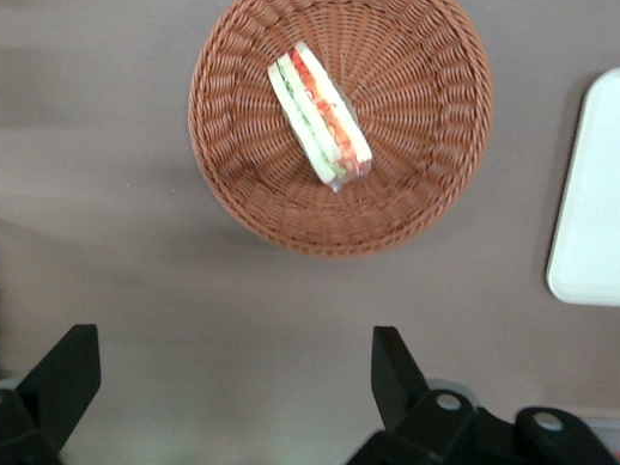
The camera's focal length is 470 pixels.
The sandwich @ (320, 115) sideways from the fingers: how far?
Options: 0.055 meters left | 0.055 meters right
0.055 meters right
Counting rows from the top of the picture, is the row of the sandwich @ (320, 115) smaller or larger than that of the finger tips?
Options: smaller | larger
smaller
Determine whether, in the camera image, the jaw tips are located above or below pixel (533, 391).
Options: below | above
above
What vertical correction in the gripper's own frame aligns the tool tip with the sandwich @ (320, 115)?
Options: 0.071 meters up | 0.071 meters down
0.071 meters up
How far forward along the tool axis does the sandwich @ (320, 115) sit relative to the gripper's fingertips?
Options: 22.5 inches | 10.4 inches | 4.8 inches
10.4 inches
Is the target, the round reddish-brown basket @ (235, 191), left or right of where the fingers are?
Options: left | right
left
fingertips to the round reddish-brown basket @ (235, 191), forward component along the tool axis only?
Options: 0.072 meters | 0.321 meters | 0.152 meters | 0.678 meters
0.321 meters
